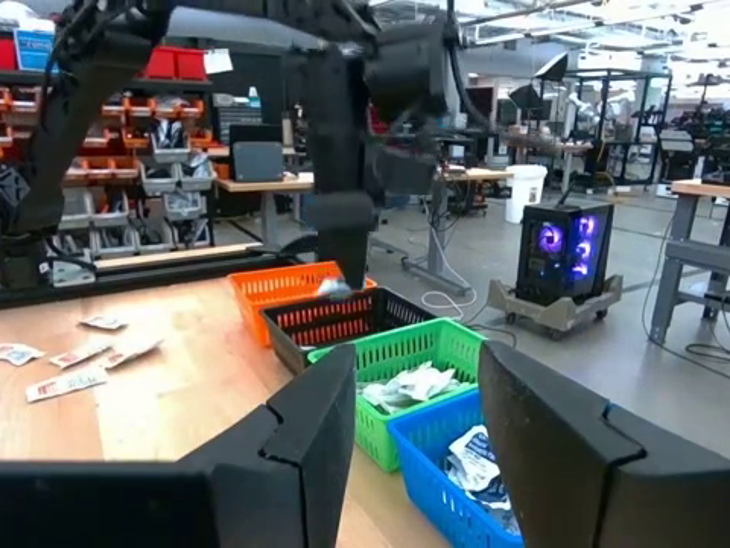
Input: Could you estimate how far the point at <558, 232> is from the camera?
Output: The depth is 238.2 centimetres.
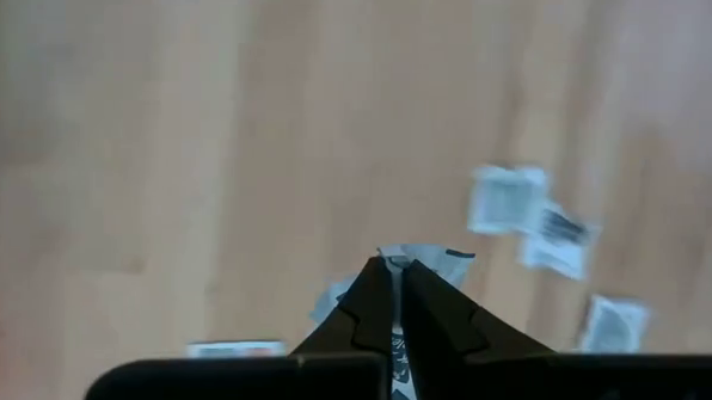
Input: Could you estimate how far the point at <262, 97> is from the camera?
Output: The depth is 25.5 centimetres.
